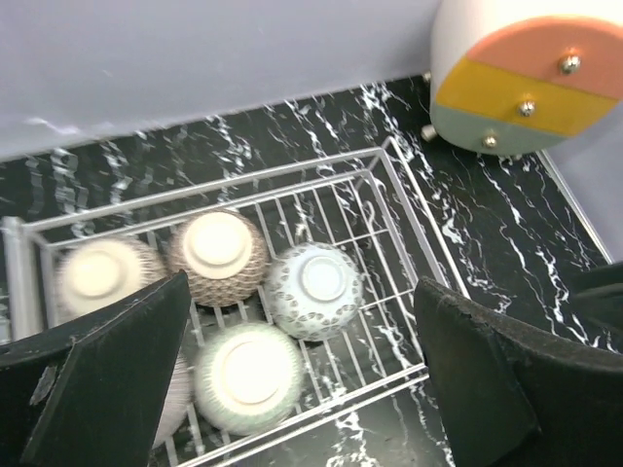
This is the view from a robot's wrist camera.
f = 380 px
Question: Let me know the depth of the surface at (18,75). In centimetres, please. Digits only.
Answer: 42.1

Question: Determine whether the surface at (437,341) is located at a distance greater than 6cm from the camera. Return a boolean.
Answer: True

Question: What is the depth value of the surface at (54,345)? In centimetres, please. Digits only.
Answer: 7.8

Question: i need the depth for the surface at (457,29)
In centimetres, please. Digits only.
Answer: 49.3

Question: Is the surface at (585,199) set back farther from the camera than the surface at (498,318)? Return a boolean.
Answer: True

